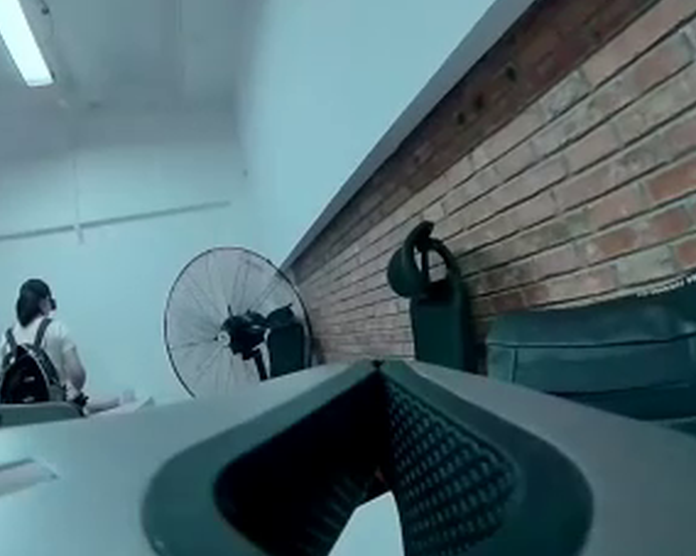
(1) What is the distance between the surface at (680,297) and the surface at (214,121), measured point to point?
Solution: It comes to 334.8 centimetres.
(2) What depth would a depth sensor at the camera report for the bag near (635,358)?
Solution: 26.7 centimetres.
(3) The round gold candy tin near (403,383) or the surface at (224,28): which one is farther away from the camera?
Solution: This image doesn't seem to have a round gold candy tin in it.
